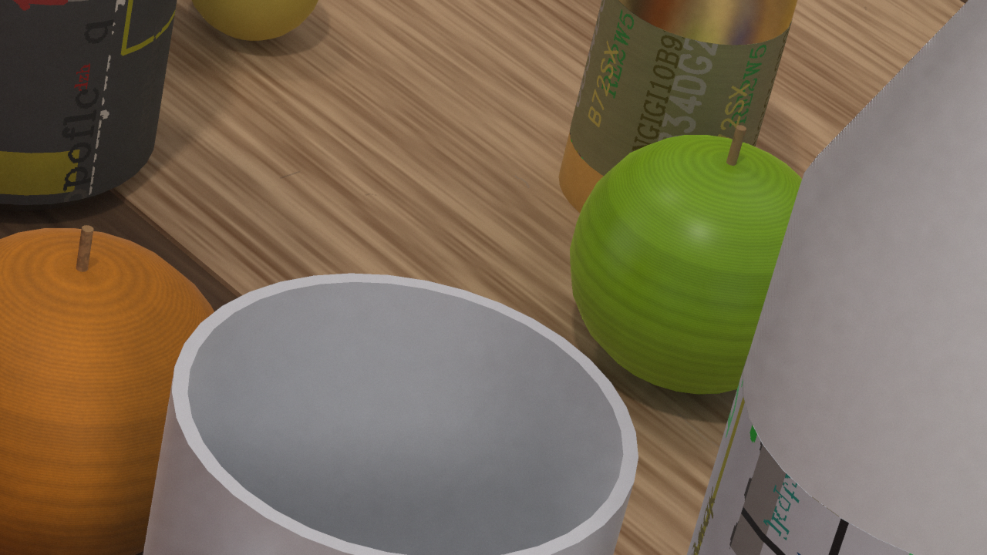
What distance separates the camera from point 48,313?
1.982ft

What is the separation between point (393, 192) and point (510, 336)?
7.65 inches

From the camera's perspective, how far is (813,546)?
468 millimetres

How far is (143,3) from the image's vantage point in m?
0.723

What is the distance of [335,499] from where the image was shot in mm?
630

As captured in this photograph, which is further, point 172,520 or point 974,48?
point 172,520

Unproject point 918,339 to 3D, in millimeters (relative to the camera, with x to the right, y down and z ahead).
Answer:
(64, 9, 441)

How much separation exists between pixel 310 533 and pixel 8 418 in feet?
0.318

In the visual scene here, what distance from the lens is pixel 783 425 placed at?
46.8 cm

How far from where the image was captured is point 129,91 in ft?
2.418

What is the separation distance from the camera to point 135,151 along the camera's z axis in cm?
75.4

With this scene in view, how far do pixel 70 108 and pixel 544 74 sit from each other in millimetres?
177

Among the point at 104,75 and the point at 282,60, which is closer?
the point at 104,75

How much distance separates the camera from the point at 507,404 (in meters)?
0.607

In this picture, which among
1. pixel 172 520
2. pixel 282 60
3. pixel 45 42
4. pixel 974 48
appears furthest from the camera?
pixel 282 60

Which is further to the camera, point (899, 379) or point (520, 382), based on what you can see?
point (520, 382)

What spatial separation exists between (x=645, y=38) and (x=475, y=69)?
0.324 ft

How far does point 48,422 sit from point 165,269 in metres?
0.049

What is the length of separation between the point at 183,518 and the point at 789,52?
0.392 meters

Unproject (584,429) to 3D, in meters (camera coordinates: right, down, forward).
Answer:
(0.018, 0.031, 0.591)

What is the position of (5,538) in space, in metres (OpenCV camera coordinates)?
(-0.102, 0.054, 0.612)

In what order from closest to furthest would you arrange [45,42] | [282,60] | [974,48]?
[974,48] → [45,42] → [282,60]

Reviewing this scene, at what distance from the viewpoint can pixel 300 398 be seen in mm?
611
